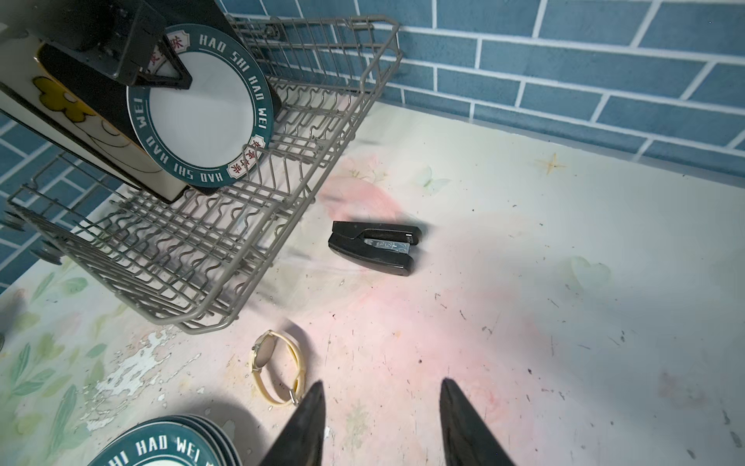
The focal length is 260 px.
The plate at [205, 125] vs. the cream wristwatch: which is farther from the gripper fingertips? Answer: The plate.
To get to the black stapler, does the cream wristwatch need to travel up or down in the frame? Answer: Up.
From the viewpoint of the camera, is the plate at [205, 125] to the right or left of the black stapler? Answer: Left.
